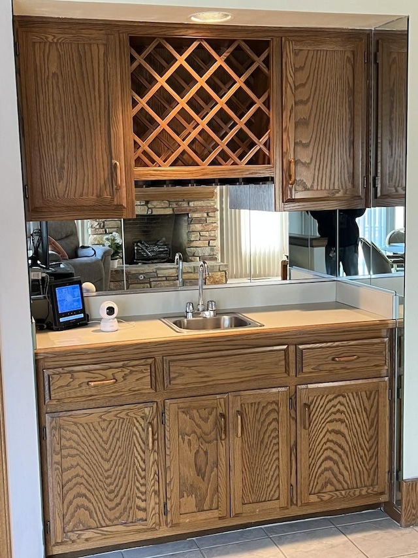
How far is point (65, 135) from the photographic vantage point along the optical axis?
294 centimetres

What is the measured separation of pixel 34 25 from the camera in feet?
9.34

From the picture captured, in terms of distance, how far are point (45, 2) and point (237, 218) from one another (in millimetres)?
1351

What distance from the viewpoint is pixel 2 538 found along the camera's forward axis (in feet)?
9.14

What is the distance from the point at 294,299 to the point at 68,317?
121cm

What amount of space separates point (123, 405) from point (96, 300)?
669 millimetres

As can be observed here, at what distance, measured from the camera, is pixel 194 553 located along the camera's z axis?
3000mm

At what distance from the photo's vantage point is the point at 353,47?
126 inches

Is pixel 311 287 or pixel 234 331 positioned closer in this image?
pixel 234 331

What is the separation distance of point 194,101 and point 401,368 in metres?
1.56

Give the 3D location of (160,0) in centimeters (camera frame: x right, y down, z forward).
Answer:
(-19, -111, 276)

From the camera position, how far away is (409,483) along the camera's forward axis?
321cm

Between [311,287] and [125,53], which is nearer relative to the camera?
[125,53]

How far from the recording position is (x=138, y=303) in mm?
3414

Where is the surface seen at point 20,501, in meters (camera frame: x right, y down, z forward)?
(-0.75, 0.89, 2.77)

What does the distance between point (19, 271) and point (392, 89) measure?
183cm

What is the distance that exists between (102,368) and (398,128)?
5.53 ft

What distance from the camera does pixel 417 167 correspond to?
3.11m

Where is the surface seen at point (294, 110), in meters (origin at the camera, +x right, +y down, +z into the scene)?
(0.39, -0.77, 3.18)

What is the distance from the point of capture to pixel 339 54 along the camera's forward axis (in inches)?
126
